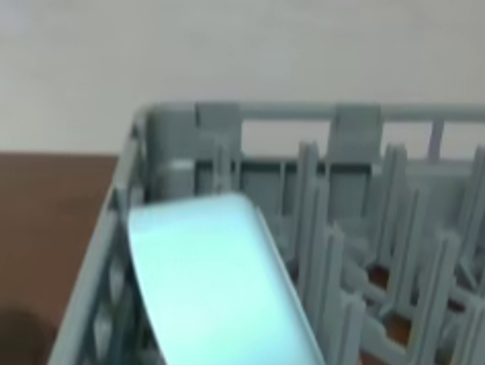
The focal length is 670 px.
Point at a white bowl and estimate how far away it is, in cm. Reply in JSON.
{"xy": [228, 318], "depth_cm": 22.5}
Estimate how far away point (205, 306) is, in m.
0.23
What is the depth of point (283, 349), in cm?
22.5
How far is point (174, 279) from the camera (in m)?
0.23
